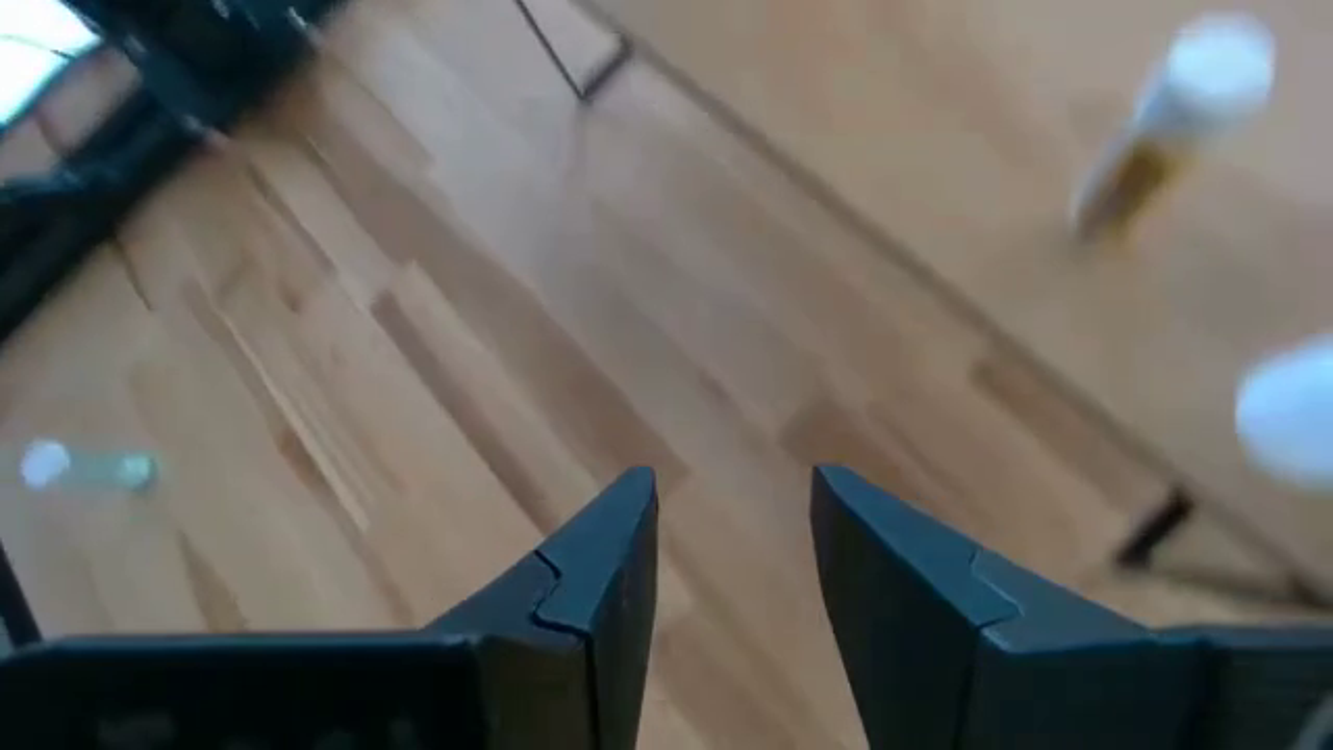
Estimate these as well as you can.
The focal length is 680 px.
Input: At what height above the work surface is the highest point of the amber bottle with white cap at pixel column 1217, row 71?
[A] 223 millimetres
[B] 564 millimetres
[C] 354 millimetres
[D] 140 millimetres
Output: [A] 223 millimetres
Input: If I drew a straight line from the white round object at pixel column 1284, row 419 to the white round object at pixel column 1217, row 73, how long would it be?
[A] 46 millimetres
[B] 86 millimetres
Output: [B] 86 millimetres
